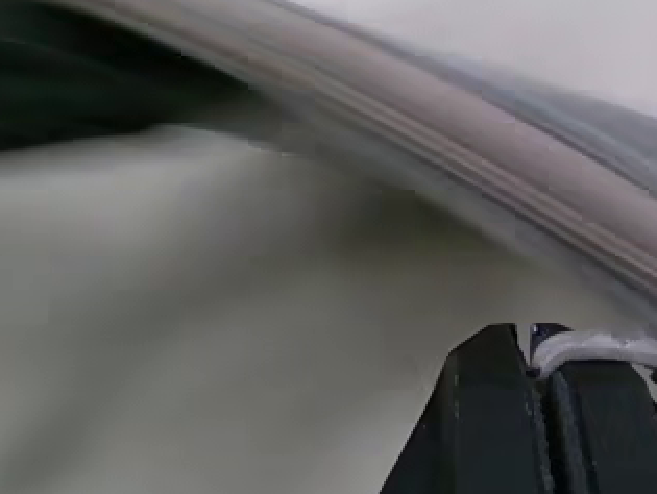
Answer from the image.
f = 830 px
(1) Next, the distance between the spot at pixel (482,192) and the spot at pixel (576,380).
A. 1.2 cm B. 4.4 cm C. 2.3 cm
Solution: C.
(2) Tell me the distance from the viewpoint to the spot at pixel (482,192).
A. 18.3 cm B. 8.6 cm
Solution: B.
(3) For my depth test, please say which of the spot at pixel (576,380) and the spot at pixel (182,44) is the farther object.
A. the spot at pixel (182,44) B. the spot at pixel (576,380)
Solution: A.
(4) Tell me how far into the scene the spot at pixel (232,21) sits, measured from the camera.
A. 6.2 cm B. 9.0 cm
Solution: B.
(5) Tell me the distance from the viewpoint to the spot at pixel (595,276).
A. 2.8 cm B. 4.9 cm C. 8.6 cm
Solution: C.
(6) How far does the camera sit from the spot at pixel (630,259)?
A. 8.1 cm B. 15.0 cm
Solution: A.
